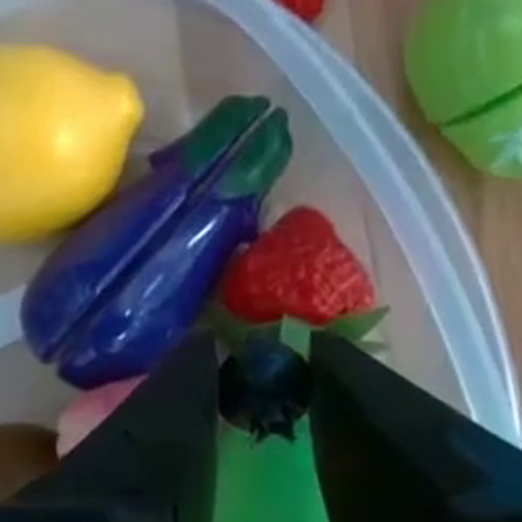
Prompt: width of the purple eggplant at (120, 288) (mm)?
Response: Something like 29 millimeters.

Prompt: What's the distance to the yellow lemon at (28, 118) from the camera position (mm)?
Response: That's 137 millimeters.

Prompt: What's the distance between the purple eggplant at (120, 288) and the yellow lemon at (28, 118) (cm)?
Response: Best guess: 3.9 centimeters.

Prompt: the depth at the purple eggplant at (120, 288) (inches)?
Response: Roughly 5.4 inches from the viewpoint.

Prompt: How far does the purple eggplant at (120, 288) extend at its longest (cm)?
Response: It's 7.1 centimeters long.

